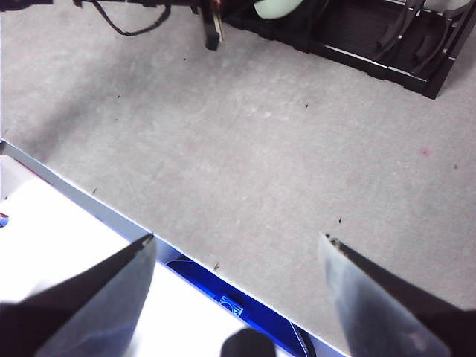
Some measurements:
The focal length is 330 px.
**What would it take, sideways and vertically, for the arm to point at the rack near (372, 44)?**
right by 17.7 centimeters, up by 7.5 centimeters

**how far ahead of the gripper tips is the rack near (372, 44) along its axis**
38.2 centimeters

